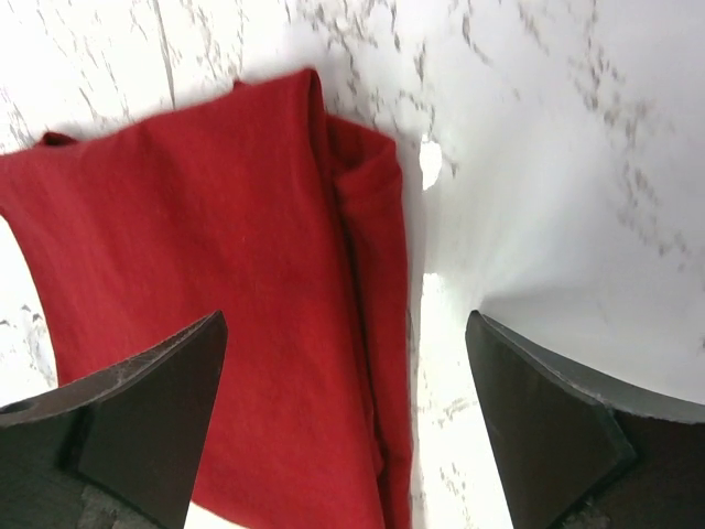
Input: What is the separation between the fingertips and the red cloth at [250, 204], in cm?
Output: About 5.7 centimetres straight-line.
